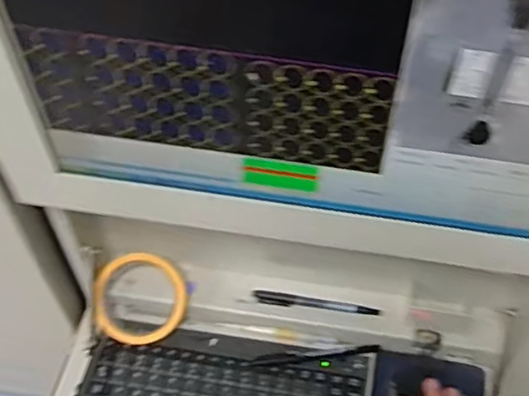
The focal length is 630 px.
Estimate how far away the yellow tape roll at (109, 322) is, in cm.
67.7
